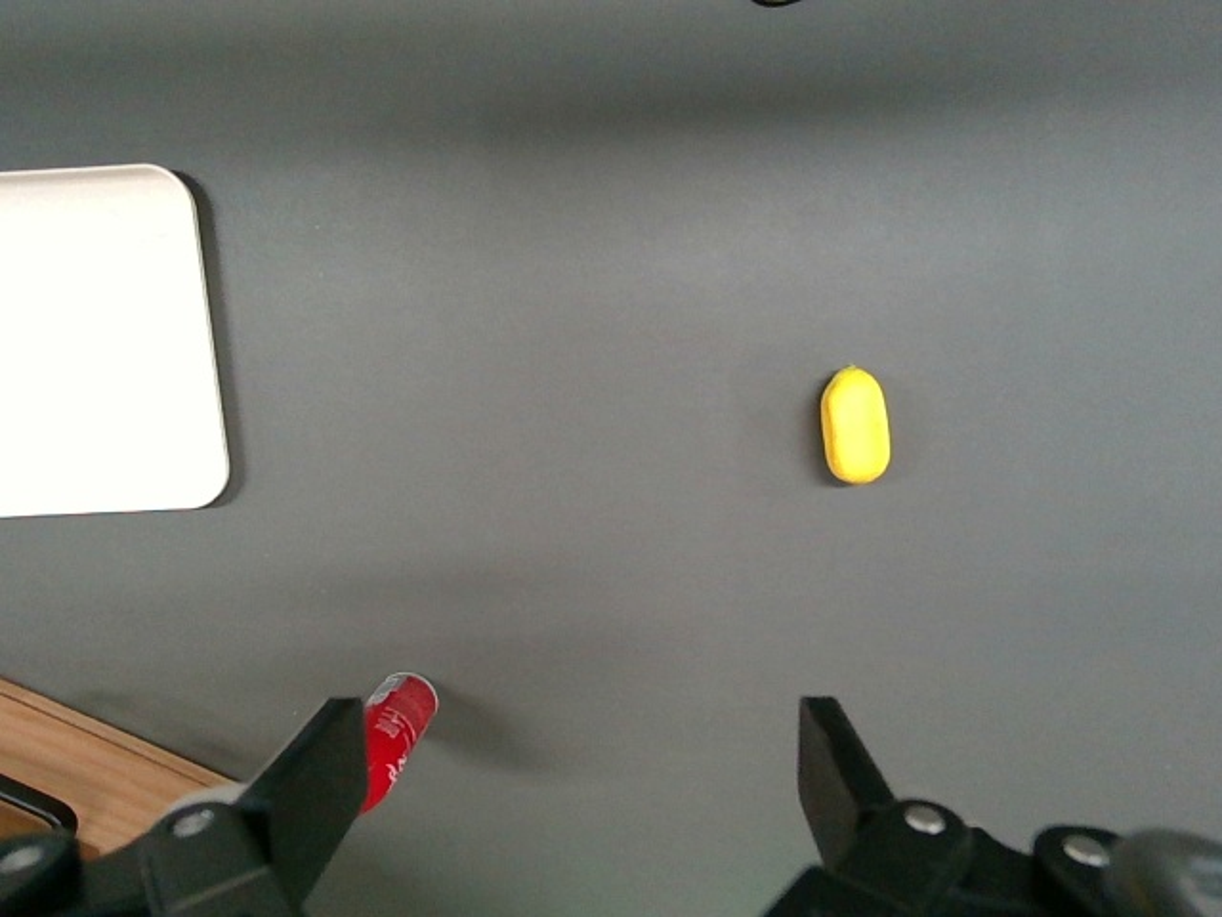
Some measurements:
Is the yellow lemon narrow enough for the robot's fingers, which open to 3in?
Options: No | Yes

Yes

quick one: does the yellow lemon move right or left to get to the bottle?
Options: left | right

left

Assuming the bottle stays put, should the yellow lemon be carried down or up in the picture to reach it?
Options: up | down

down

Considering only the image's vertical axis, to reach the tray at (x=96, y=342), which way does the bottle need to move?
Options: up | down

up

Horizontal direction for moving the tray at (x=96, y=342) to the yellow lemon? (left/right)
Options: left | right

right

